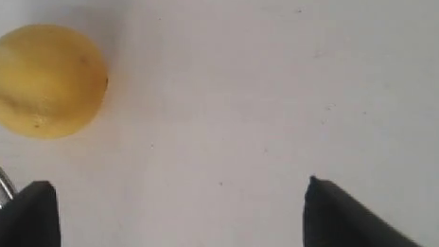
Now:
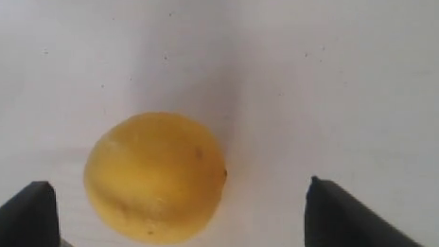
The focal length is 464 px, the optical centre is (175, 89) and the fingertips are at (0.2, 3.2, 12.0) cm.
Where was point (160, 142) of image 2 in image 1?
[49, 49]
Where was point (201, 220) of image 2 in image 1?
[84, 119]
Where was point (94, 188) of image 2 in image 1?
out of view
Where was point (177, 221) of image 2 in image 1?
[62, 117]
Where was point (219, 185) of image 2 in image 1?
[101, 90]
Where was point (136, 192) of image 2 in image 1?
[25, 91]
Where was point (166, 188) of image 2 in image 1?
[53, 89]
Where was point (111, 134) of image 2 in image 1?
[1, 41]
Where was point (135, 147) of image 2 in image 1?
[25, 52]
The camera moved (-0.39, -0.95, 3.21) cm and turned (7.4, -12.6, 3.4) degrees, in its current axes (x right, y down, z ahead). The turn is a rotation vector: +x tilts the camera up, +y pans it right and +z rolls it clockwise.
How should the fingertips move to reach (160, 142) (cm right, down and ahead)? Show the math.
Same point in image 1: (49, 49)
Lens distortion: small
Without the rotation = (49, 49) rotated by (-7.4, 12.6, -3.4) degrees = (154, 114)
Parallax in y = 114 - 142 = -28 px
Pixels from centre = 114 - 89 = 25 px
Depth = (focal length * move down - pixels from centre * move ahead) / parallax = (464 * (-0.95) - 25 * 3.21) / (-28) = (-440.8 - 80.25) / (-28) = -521.05 / (-28) = 18.6 cm
Right of the camera = (x - centre x) * depth / focal length = (160 - 175) * 18.6 / 464 = -0.6 cm
Down from the camera = (y - centre y) * depth / focal length = (142 - 89) * 18.6 / 464 = 2.1 cm
From the fingertips = (right, down, depth) - fingertips = (-0.6, 2.1, 18.6) - (0.2, 3.2, 12.0) = (-0.8, -1.1, 6.6) cm
Between the fingers? no
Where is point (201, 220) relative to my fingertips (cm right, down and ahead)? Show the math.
Same point in image 1: (84, 119)
Lens distortion: small
Without the rotation = (84, 119) rotated by (-7.4, 12.6, -3.4) degrees = (190, 181)
Parallax in y = 181 - 220 = -39 px
Pixels from centre = 181 - 89 = 92 px
Depth = (focal length * move down - pixels from centre * move ahead) / parallax = (464 * (-0.95) - 92 * 3.21) / (-39) = (-440.8 - 295.32) / (-39) = -736.12 / (-39) = 18.9 cm
Right of the camera = (x - centre x) * depth / focal length = (201 - 175) * 18.9 / 464 = 1.1 cm
Down from the camera = (y - centre y) * depth / focal length = (220 - 89) * 18.9 / 464 = 5.3 cm
From the fingertips = (right, down, depth) - fingertips = (1.1, 5.3, 18.9) - (0.2, 3.2, 12.0) = (0.9, 2.1, 6.9) cm
Between the fingers? no
